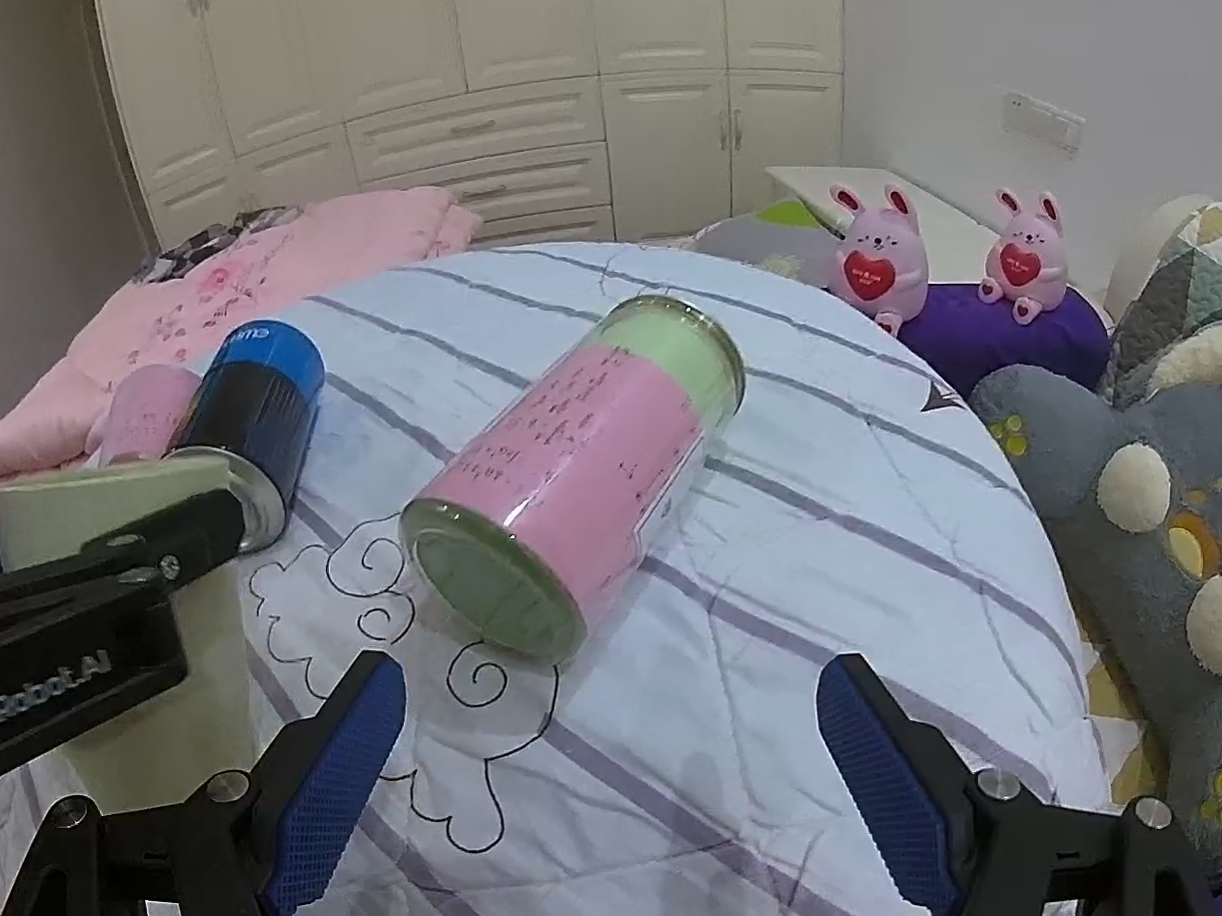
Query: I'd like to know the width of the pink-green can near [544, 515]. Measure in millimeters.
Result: 61 millimeters
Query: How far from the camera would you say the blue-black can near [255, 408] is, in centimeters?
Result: 23.9 centimeters
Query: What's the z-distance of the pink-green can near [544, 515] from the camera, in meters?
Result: 0.163 meters
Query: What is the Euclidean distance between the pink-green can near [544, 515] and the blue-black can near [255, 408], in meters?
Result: 0.164 meters
